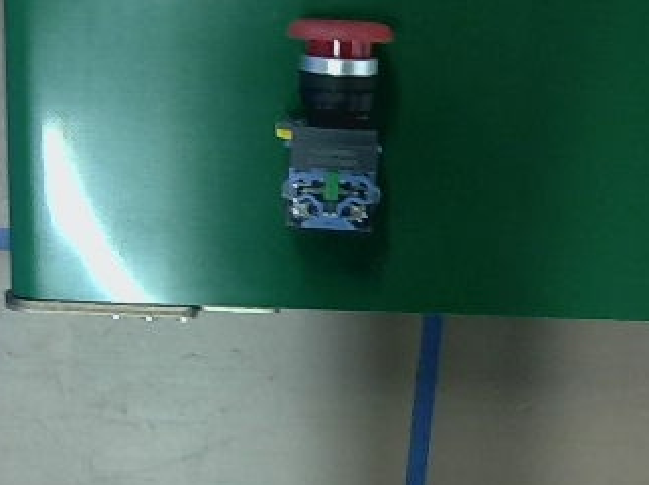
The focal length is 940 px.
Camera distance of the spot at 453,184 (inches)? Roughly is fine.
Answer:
15 in
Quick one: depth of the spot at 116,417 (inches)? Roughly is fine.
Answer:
19 in
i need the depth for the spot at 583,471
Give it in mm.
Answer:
483 mm
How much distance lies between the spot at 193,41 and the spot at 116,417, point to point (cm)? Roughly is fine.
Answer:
21 cm
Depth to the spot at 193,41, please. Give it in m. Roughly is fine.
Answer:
0.37 m
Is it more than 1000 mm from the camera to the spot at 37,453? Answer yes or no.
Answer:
No
